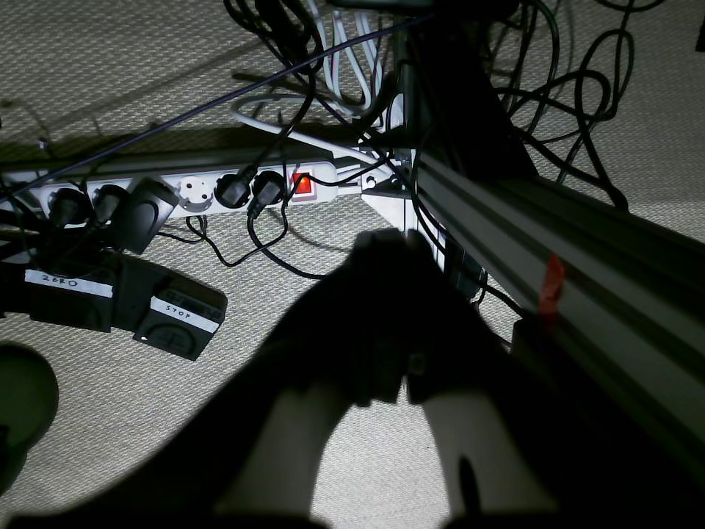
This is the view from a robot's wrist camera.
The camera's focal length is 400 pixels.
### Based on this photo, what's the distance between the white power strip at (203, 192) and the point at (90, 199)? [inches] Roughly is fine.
5 inches

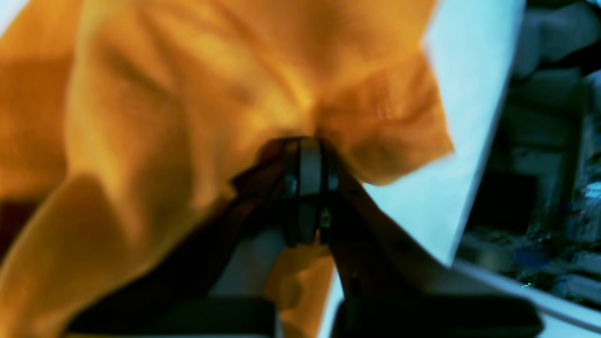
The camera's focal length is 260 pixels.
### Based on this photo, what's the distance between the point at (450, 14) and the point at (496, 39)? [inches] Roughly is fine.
4 inches

